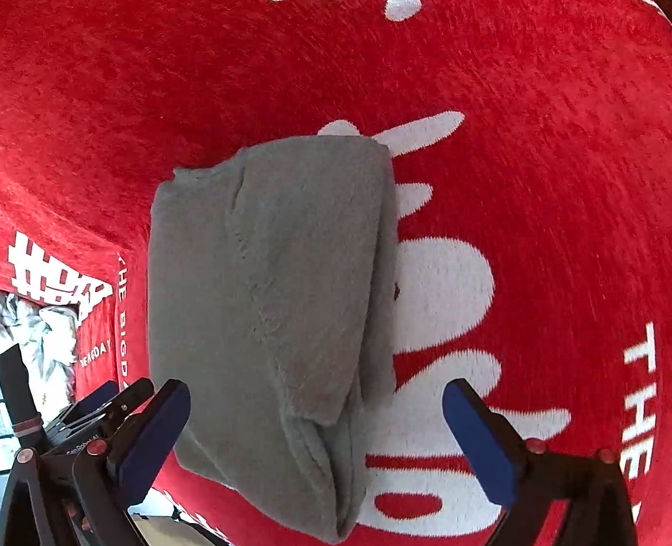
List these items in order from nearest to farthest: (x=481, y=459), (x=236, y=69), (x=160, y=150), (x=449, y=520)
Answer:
1. (x=481, y=459)
2. (x=449, y=520)
3. (x=236, y=69)
4. (x=160, y=150)

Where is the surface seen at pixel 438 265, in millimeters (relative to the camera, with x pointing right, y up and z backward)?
(61, 5, -173)

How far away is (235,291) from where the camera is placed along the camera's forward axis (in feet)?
0.651

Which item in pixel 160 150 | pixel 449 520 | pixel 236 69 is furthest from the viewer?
pixel 160 150

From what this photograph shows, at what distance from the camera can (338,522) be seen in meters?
0.140

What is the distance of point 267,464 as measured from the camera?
0.165 metres

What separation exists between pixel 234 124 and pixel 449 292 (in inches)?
9.21

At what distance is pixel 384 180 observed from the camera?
0.572ft

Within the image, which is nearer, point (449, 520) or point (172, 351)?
point (449, 520)

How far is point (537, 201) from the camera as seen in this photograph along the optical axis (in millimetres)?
150

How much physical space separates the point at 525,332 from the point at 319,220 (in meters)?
0.135

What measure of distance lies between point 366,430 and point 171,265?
21.6 centimetres

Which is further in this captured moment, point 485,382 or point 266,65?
point 266,65

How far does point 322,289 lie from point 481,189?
0.381ft

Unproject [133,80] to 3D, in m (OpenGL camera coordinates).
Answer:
(-0.162, 0.165, -0.167)

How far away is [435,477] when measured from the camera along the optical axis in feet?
0.489

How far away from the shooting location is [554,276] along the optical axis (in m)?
0.140

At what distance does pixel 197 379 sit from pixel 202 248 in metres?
0.105

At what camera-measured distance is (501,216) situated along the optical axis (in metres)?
0.159

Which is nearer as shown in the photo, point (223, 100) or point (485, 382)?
point (485, 382)

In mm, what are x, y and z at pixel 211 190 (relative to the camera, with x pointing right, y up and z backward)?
(-106, 73, -239)

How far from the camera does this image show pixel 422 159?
0.617 feet

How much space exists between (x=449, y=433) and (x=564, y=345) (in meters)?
0.085
